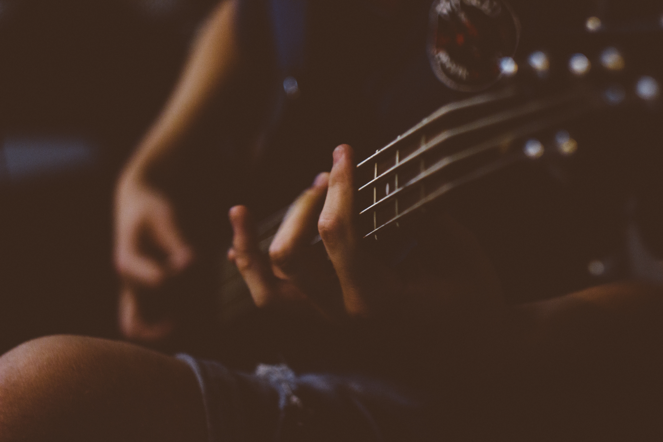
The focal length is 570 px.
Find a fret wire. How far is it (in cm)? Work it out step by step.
Pixel: (375, 199)
Edges: (375, 239), (376, 150)
Size in pixels = √((376 - 375)² + (239 - 150)²) = 89 px
Physical size ≈ 4.3 cm
Distance = focal length · physical size / size in pixels = 570 · 4.3 / 89 = 27.5 cm
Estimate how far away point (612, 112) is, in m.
0.25
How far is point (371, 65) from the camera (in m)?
0.37
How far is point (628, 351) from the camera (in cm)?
30.6
